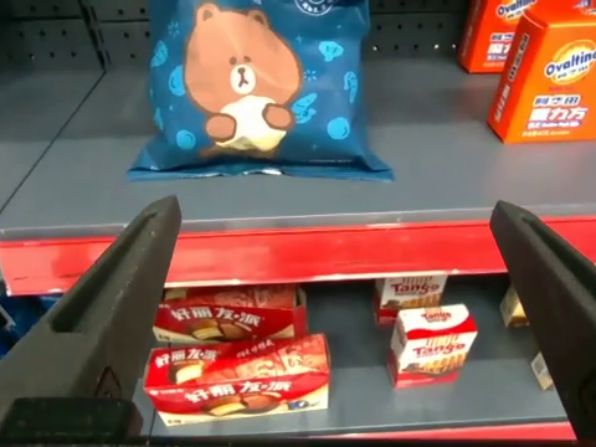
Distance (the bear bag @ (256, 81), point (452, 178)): 0.158 metres
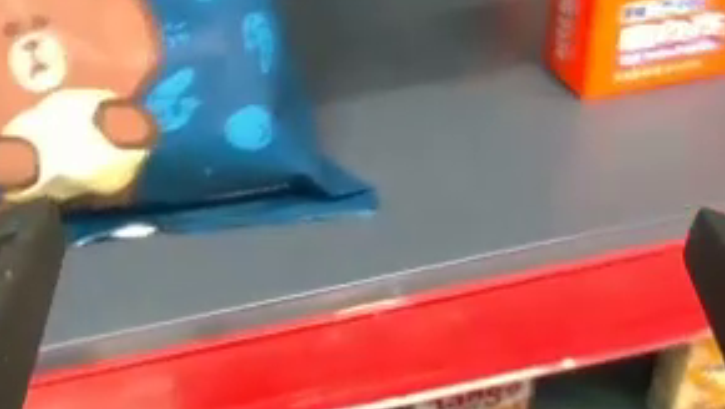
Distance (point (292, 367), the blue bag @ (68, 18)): 0.132 metres
